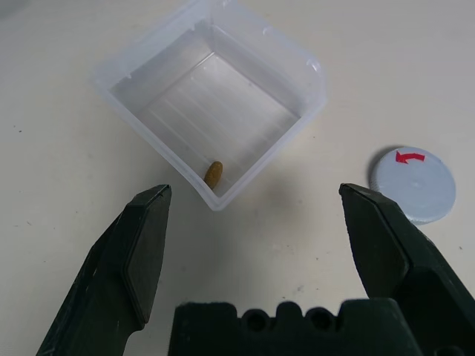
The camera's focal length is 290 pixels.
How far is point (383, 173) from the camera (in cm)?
18.6
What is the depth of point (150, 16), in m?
0.247
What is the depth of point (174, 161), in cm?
19.2
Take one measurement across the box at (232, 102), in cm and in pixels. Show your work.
Actual size: about 11.2 cm
Opposite edges: (158, 25), (278, 149)
Size in pixels = sqrt((278 - 158)^2 + (149 - 25)^2) = 173 px
